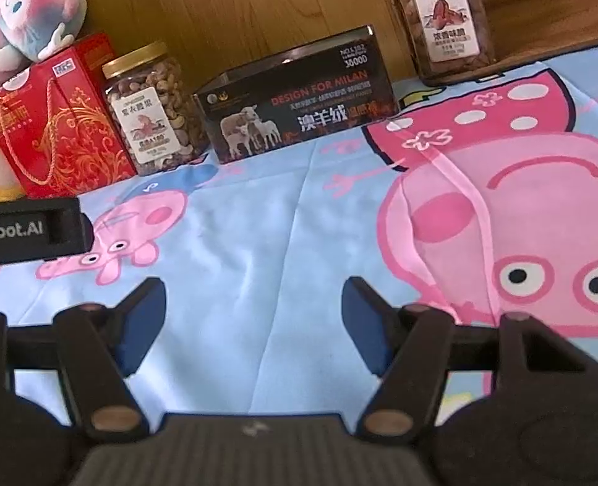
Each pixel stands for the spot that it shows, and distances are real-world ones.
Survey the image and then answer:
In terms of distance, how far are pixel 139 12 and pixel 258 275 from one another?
1.595ft

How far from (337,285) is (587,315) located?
5.28 inches

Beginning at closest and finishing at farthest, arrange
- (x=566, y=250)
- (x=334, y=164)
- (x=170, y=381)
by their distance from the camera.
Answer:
(x=566, y=250) → (x=170, y=381) → (x=334, y=164)

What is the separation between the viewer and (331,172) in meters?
0.369

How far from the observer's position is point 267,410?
0.662 feet

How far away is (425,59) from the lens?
0.473 metres

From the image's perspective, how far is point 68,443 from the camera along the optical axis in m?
0.051

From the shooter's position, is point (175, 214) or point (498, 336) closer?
point (498, 336)

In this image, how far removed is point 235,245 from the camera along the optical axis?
12.82 inches

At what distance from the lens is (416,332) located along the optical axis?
0.087 m

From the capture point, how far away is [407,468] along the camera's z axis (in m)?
0.052

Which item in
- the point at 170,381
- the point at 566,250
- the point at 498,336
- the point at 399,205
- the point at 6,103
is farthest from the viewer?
the point at 6,103

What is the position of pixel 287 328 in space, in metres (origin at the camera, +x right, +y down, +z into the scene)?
(-0.005, 0.046, 0.242)

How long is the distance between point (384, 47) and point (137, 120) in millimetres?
333

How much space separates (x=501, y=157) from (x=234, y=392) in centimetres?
22.8

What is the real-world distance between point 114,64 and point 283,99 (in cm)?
21.9

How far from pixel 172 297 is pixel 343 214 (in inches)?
5.01

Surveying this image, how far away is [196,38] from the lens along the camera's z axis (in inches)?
22.97

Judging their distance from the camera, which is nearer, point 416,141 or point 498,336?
point 498,336

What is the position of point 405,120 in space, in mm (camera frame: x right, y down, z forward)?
(101, -112, 410)

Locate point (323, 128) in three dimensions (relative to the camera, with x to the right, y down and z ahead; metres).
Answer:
(0.025, -0.114, 0.448)

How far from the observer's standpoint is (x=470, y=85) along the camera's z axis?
0.422 m
